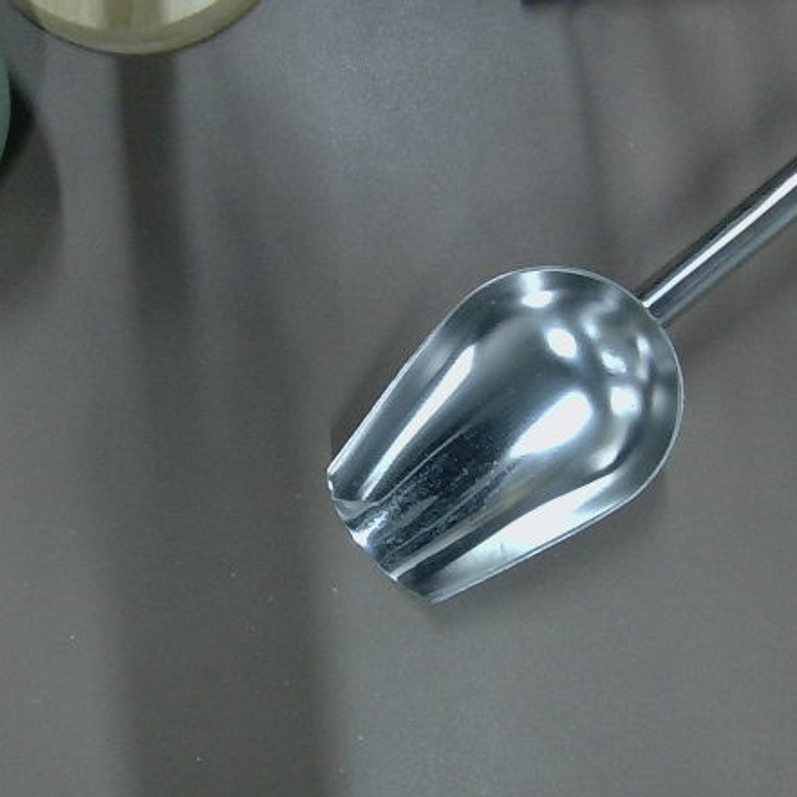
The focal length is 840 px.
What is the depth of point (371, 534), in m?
0.343
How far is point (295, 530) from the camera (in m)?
0.353
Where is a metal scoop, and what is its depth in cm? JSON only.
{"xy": [530, 416], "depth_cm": 32.4}
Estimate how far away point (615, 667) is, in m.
0.347
